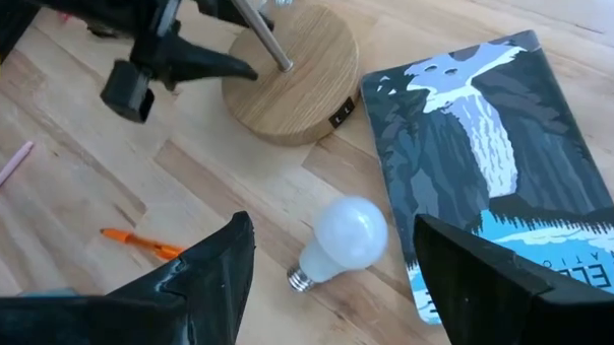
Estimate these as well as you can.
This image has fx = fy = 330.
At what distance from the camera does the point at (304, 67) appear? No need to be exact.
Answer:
12 in
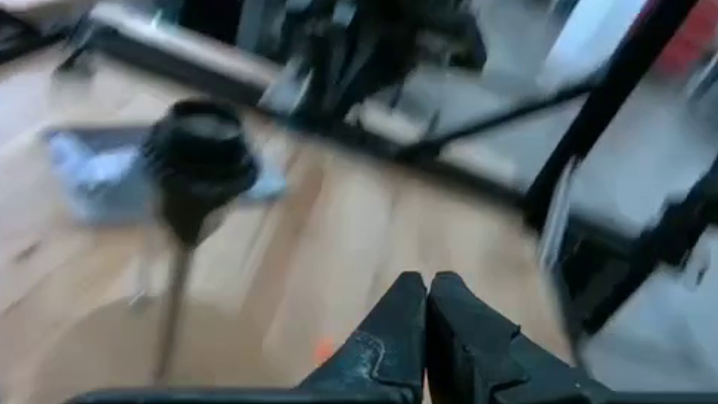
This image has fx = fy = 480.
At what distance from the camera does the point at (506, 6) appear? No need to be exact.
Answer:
171 in
